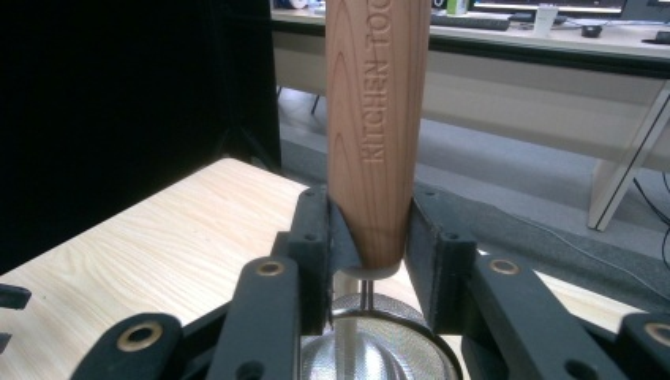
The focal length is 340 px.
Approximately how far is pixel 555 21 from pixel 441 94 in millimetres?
671

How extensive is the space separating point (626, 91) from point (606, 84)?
74 mm

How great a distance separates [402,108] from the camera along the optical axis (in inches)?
3.25

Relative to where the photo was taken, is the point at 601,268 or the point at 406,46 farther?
the point at 601,268

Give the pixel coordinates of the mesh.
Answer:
(380, 350)

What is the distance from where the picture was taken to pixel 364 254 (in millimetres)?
96

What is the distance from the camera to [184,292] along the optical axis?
457 millimetres

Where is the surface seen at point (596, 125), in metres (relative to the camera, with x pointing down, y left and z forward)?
(-0.270, -1.111, 1.444)

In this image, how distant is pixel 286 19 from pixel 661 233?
2114 mm

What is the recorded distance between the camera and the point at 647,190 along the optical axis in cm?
198.6

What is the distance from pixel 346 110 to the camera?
8.4cm

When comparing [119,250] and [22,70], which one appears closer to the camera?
[119,250]

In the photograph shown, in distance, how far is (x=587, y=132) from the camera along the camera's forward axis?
1.473 metres

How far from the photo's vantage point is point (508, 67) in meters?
1.468

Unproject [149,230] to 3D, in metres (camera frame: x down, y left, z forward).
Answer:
(0.066, 0.302, 0.559)

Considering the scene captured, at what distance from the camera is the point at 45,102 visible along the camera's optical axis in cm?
101.8

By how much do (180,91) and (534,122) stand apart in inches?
60.69
